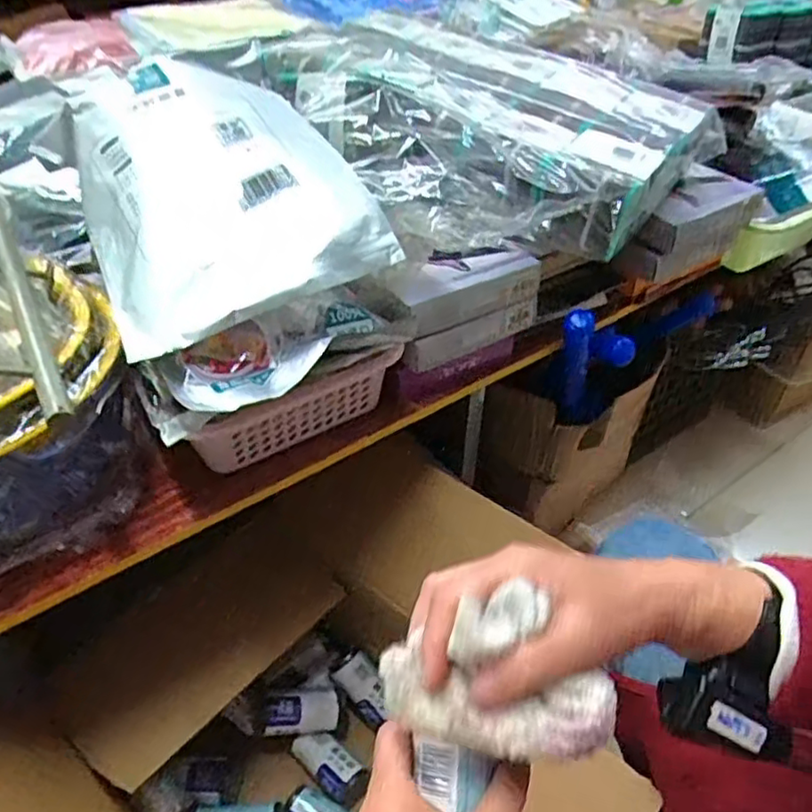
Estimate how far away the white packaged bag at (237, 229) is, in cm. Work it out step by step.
Opposite edges: (112, 312), (380, 205)
Real span ~ 23.4 cm
Span in pixels = sqrt((380 - 112)**2 + (312 - 205)**2) = 289 px
Focal length ~ 640 px
Depth = focal length * real span / span in pixels = 640 * 23.4 / 289 = 51.8 cm
